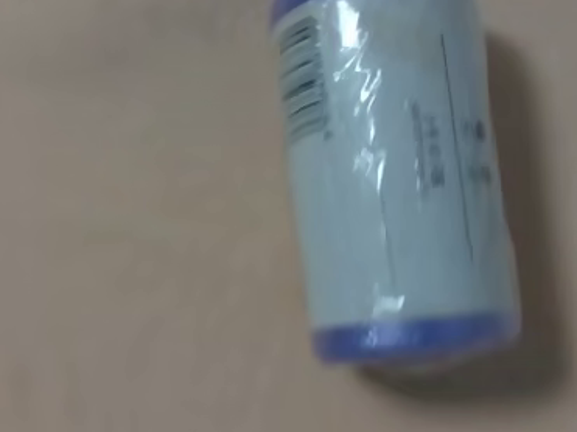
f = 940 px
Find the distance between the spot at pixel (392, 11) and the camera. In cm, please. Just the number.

28.7

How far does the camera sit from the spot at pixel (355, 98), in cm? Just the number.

28.4

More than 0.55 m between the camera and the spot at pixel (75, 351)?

No.

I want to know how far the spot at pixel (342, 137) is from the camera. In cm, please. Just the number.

28.5

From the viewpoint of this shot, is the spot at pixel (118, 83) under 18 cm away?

No.

